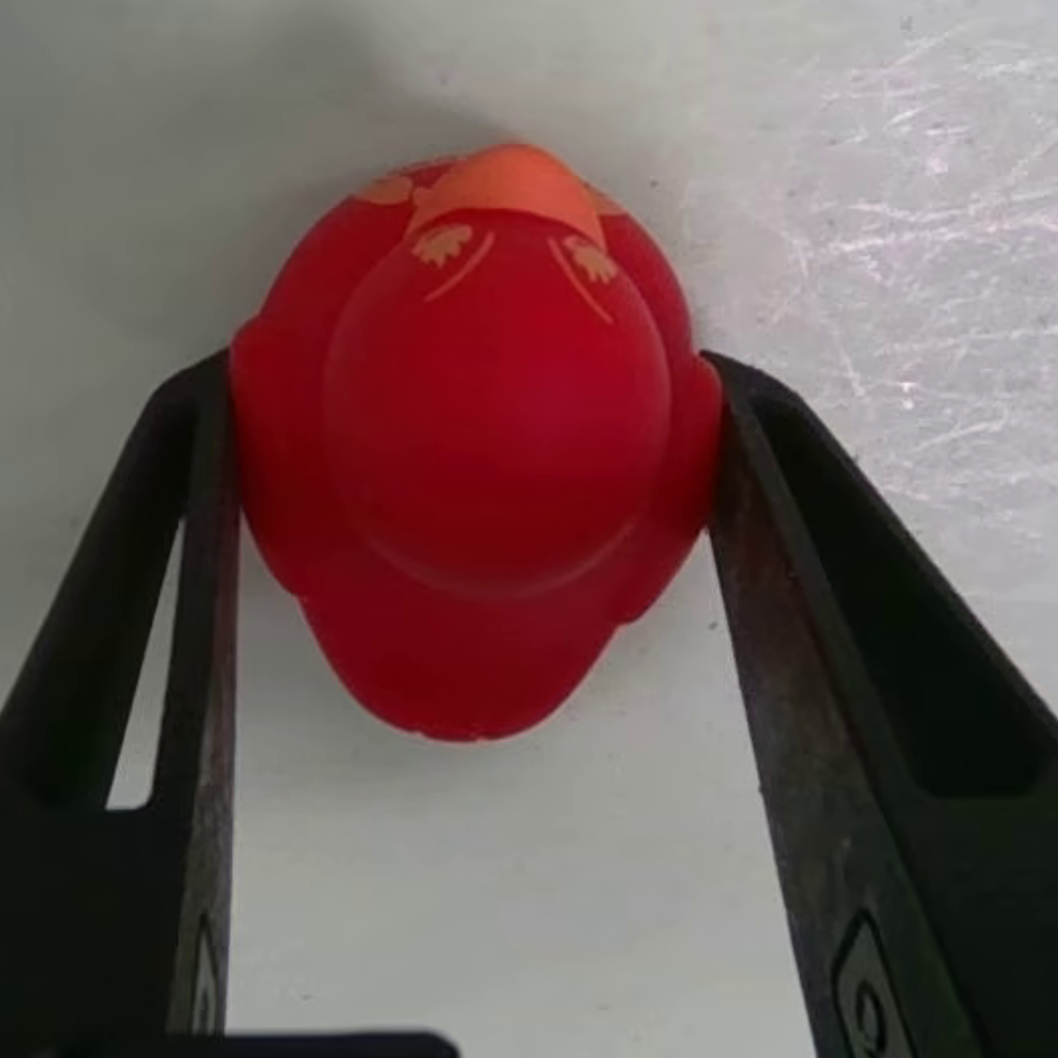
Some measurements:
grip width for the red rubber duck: 1.6in
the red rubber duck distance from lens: 3.5in
